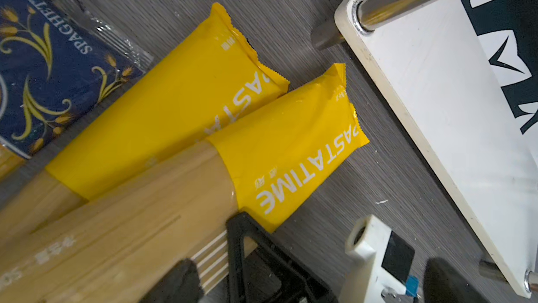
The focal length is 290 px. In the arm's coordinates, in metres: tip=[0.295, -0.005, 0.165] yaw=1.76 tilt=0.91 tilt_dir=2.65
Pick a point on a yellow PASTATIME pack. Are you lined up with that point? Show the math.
Yellow PASTATIME pack: at (291, 142)
Spot straight below the gripper: (177, 220)
Gap right in the picture: about 0.072 m
Gap up in the picture: about 0.052 m
Picture right, in the arm's axes = (cos(yaw), sin(yaw)) = (cos(1.76), sin(1.76)) = (-0.188, 0.982)
Picture up, in the arm's axes = (-sin(yaw), cos(yaw)) = (-0.982, -0.188)
Move = gap right * picture right + gap up * picture up = 0.072 * (-0.188, 0.982) + 0.052 * (-0.982, -0.188) = (-0.065, 0.061) m
New position = tip + move = (0.295, -0.005) + (-0.065, 0.061) = (0.230, 0.056) m
Distance to move = sqrt((-0.065)^2 + 0.061^2) = 0.089 m
Lined up (within 0.02 m)? 0.089 >= 0.02, so no
